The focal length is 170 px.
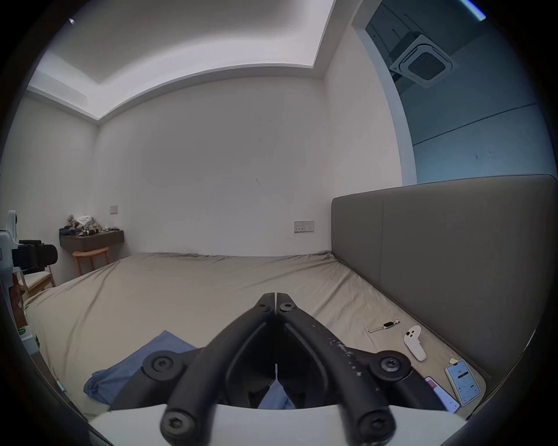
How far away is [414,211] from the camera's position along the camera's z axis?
0.469 m

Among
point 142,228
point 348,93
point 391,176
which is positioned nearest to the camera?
point 391,176

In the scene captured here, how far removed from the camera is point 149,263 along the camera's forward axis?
1.101 meters

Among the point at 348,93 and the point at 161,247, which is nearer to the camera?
the point at 348,93

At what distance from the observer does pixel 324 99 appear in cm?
134.6

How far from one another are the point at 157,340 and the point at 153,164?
5.412 feet

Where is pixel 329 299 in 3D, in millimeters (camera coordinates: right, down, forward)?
(230, 349, 688)

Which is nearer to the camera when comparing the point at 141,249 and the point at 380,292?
the point at 380,292

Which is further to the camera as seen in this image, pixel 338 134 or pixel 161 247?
pixel 161 247

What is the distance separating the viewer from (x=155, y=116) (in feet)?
4.133

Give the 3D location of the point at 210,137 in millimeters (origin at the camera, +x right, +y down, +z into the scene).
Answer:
(-650, -814, 1333)

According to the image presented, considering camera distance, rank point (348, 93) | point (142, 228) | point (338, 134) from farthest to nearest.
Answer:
1. point (142, 228)
2. point (338, 134)
3. point (348, 93)

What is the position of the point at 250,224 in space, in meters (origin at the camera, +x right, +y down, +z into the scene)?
(-0.253, 0.007, 1.419)

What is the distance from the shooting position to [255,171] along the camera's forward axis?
1.384m

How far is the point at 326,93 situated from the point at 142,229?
2402 mm

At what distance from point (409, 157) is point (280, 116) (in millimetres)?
1196

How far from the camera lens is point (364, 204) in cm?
83.5

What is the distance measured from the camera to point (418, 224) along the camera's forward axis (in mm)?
449

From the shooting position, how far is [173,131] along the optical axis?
1299 millimetres

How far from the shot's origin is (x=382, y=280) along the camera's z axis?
657mm

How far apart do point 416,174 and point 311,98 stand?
1.314 m

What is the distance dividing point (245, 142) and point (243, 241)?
0.894 metres

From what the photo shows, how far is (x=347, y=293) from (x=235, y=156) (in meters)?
1.353
